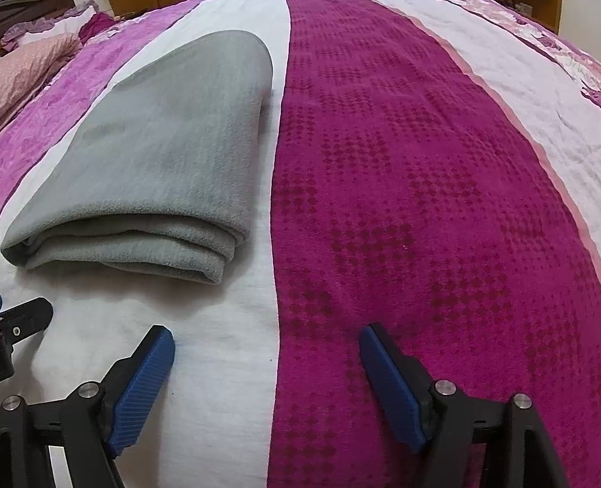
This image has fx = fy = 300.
Prompt: Of the point at [59, 277] and the point at [451, 317], which has the smaller depth? Answer in JSON.
Response: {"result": "point at [451, 317]"}

Prompt: Of the point at [55, 317] and the point at [237, 451], which has the smaller depth? Answer in JSON.
Response: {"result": "point at [237, 451]"}

Prompt: In this photo, does the point at [255, 313] lie less than 20 centimeters from the point the shot was taken from? Answer in JSON.
Response: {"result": true}

Prompt: is the point at [98, 256] closer than 8 centimeters to the camera
Answer in JSON.
Response: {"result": false}

Prompt: Please verify whether the lens is less than 20 centimeters from the point at [220, 159]. Answer in JSON.
Response: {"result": true}

Prompt: Based on this photo, what's the distance between the point at [98, 256] and the point at [451, 317] in cm? Answer in JSON.
Response: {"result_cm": 14.8}

